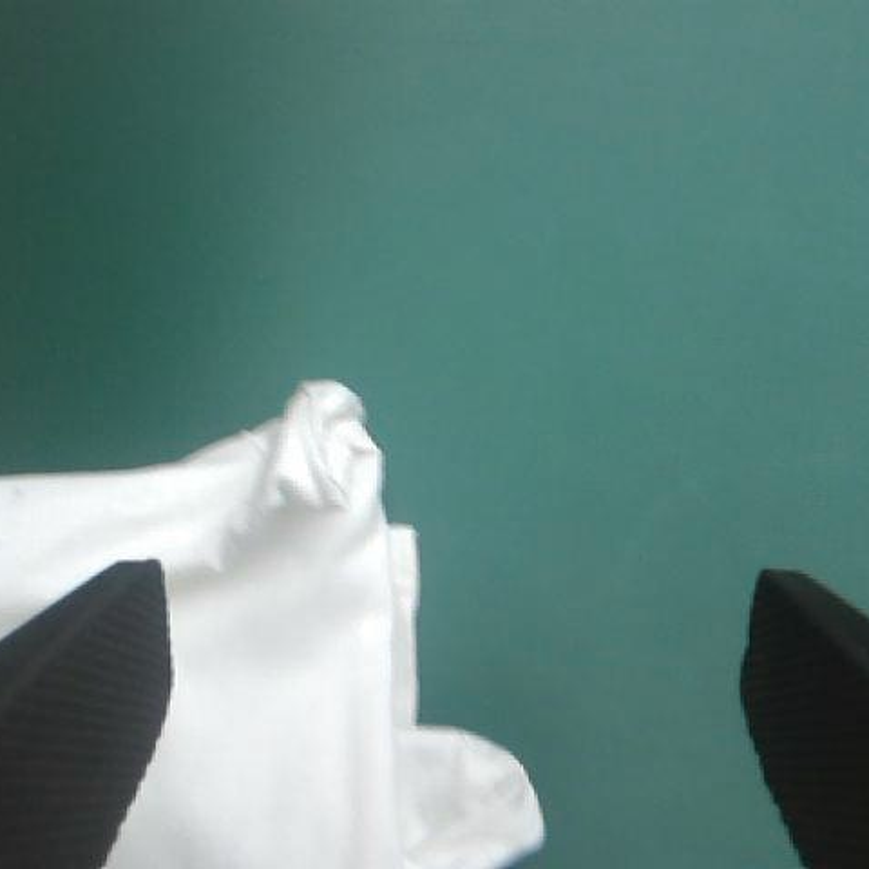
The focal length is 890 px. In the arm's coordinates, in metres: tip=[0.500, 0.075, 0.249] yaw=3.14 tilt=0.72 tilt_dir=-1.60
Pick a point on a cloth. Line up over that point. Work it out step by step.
Cloth: at (296, 761)
Going straight down, the gripper lands at: (434, 685)
Gap right in the picture ≈ -0.039 m
Gap up in the picture ≈ -0.021 m
Picture right, in the arm's axes = (cos(yaw), sin(yaw)) = (cos(3.14), sin(3.14)) = (-1.000, 0.002)
Picture up, in the arm's axes = (-sin(yaw), cos(yaw)) = (-0.002, -1.000)
Move = gap right × picture right + gap up × picture up = -0.039 × (-1.000, 0.002) + (-0.021) × (-0.002, -1.000) = (0.039, 0.021) m
Target = tip + move = (0.500, 0.075) + (0.039, 0.021) = (0.539, 0.096) m
Length of the move = √(0.039² + 0.021²) = 0.044 m
Lined up already (within 0.02 m)? 0.044 ≥ 0.02, so no
